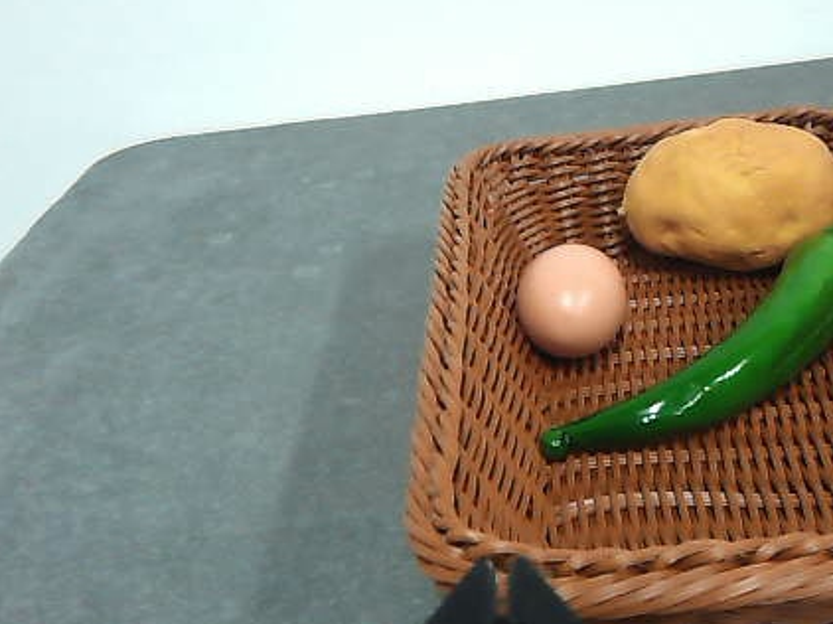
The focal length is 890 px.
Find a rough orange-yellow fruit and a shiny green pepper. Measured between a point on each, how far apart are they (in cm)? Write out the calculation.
Rough orange-yellow fruit: pixel (727, 192), depth ≈ 36.8 cm
Shiny green pepper: pixel (824, 279), depth ≈ 33.8 cm
Gap in the image plane ≈ 4.8 cm
Depth gap = 36.8 - 33.8 = 3.0 cm
Straight-line distance = √(gap in the image plane² + depth gap²) = √(4.8² + 3.0²) = 5.7 cm
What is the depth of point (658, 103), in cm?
65.3
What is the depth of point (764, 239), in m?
0.378
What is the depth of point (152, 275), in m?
0.496
